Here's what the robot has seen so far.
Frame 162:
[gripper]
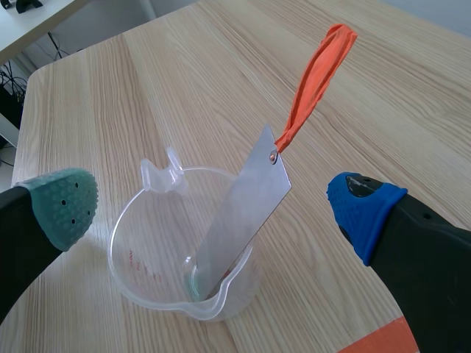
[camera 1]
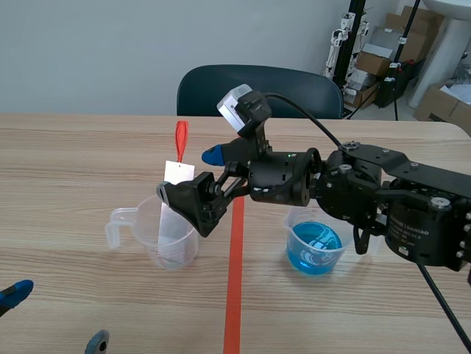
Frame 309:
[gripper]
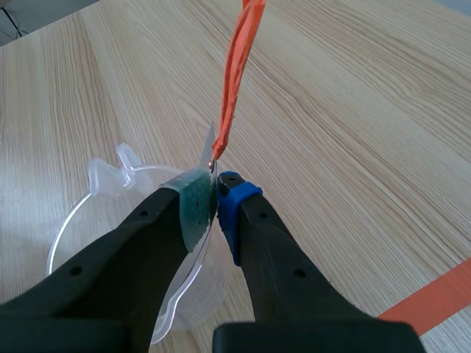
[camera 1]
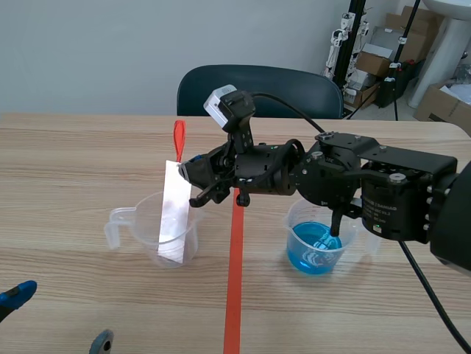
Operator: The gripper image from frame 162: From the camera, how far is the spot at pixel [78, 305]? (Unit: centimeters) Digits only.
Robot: 25.2
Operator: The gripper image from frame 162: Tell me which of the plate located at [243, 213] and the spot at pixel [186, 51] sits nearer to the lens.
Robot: plate located at [243, 213]
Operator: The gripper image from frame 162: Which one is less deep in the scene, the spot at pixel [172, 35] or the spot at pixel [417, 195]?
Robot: spot at pixel [417, 195]
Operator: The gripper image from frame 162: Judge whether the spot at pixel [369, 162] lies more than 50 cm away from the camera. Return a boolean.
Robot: false
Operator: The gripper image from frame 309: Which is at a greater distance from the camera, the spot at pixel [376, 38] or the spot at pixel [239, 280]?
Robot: spot at pixel [376, 38]
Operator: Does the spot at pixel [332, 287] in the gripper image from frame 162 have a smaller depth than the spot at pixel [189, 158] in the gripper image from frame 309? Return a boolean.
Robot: true
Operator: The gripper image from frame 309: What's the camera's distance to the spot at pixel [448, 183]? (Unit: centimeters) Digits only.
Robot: 22.5
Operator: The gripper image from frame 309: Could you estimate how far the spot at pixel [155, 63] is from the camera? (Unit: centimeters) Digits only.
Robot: 39.8
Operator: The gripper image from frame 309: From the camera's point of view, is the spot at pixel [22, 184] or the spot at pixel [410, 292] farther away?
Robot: spot at pixel [22, 184]
